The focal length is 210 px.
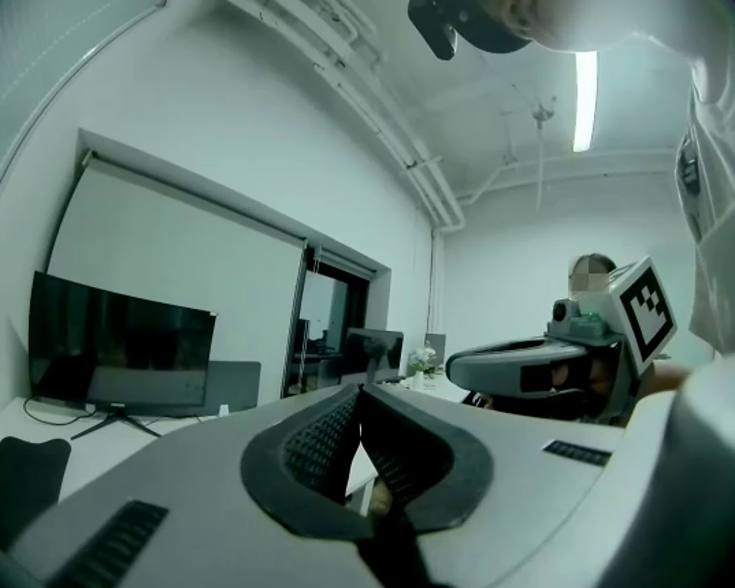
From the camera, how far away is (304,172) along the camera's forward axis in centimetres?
124.8

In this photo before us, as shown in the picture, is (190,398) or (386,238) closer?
(190,398)

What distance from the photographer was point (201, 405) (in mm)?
629

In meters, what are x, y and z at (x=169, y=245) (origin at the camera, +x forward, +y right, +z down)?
(0.750, -0.965, -0.230)

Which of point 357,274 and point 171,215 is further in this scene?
point 357,274

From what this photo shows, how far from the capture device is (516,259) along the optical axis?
8.933 ft

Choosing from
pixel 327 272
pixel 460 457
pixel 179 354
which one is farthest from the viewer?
pixel 327 272

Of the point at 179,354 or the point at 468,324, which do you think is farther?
the point at 468,324

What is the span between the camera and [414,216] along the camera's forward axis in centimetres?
272.9

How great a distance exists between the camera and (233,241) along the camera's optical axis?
1.019 metres

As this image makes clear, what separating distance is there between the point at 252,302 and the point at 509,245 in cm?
342.9

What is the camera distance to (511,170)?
2675 mm

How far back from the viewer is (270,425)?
0.204ft

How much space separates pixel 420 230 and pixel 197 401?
118.24 inches

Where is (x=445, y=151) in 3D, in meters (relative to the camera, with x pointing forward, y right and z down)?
(2.612, 1.184, -2.126)

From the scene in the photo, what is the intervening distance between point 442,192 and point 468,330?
81.46 inches

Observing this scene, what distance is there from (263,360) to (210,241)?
0.765m

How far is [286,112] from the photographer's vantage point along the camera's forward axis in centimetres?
110.1

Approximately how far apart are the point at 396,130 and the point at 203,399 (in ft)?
8.195

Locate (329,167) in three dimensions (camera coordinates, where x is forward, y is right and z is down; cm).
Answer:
(143.9, -29.4, -99.1)

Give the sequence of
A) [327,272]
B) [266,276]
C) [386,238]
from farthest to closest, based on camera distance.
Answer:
1. [386,238]
2. [327,272]
3. [266,276]

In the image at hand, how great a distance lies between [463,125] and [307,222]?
260.0cm

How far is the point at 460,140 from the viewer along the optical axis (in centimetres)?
239.1
